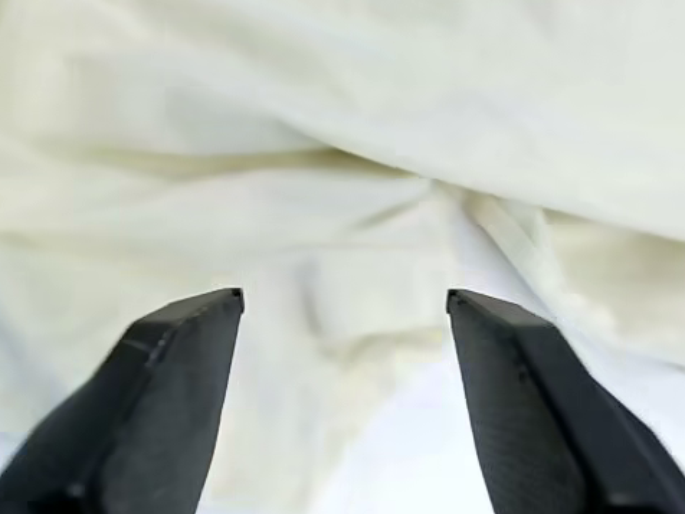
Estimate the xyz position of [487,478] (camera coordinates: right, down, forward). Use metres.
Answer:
(0.027, 0.042, 0.081)

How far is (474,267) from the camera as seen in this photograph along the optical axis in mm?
181

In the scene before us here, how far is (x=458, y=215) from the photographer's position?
0.601 ft

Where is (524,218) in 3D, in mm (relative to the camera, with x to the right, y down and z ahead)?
(76, -16, 183)

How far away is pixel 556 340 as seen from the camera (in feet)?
0.224

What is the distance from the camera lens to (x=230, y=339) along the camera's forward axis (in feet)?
0.320

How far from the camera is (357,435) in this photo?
15.6 cm

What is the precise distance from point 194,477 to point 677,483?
0.244 feet

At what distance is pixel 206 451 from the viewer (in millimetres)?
84

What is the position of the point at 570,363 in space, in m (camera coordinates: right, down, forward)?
(0.034, 0.016, 0.064)

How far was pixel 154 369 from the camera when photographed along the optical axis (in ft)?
0.206

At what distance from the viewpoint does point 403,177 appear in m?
0.176

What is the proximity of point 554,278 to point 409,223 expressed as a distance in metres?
0.066

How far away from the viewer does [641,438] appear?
5.6cm
